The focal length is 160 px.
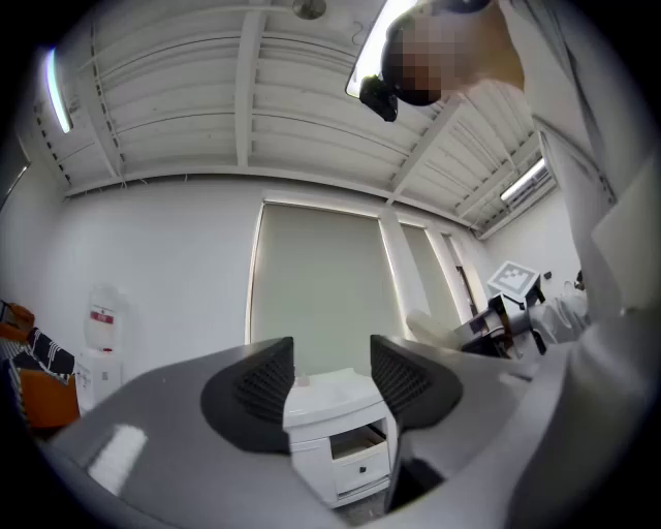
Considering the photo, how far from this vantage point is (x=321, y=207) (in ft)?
5.913

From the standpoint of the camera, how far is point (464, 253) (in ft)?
7.721

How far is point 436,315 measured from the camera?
1.671 meters

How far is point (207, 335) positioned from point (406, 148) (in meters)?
2.579

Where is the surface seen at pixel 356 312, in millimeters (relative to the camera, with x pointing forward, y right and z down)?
(1397, 231, 448)

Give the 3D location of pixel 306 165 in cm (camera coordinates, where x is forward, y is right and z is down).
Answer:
(160.8, -29.6, -113.7)

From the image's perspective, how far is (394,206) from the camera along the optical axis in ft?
6.821

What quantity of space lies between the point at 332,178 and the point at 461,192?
88.45 inches

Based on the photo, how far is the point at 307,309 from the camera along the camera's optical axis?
4.154 ft

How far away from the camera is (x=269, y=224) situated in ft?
4.960

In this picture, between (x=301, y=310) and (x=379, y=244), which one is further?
(x=379, y=244)

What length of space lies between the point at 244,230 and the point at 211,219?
357 mm

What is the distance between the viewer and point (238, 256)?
1.141 metres

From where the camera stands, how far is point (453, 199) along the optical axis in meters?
2.216

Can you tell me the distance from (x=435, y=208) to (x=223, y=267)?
9.514 ft

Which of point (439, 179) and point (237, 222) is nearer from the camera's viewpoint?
point (237, 222)

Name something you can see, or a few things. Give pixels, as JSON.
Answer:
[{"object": "cabinet", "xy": [339, 430]}]

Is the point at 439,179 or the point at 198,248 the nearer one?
the point at 198,248
